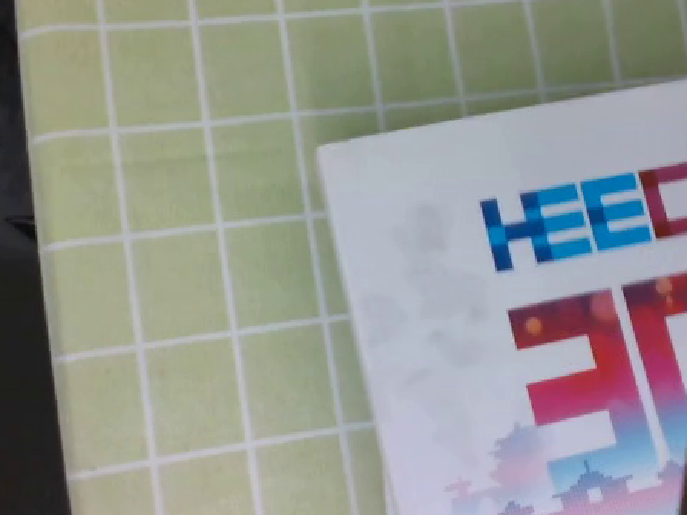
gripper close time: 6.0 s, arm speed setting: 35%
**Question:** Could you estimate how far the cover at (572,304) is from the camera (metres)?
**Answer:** 0.397

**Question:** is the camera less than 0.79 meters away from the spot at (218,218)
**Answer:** yep

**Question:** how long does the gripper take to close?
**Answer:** the gripper takes 6.0 s to close.

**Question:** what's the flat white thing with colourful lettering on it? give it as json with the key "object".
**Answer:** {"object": "a book, booklet or box with a printed white front"}

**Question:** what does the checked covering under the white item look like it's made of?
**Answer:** it looks like fabric or a soft plastic tablecloth.

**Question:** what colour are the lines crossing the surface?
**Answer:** white

